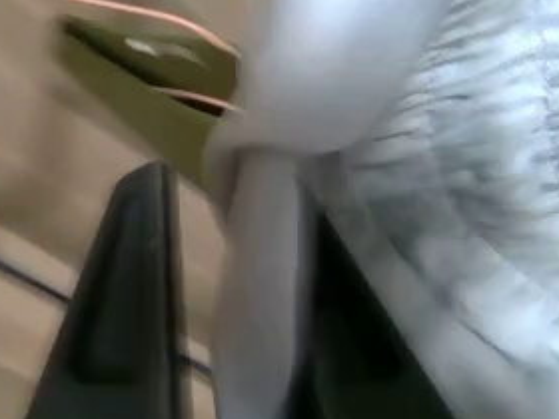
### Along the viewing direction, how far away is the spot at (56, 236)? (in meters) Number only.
0.742

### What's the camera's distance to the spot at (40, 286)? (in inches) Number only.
28.6

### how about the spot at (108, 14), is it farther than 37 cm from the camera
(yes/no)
Yes.

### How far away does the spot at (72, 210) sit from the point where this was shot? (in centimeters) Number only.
78.4

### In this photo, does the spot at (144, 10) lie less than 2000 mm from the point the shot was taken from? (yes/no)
Yes.

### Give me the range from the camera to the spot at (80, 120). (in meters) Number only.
0.726

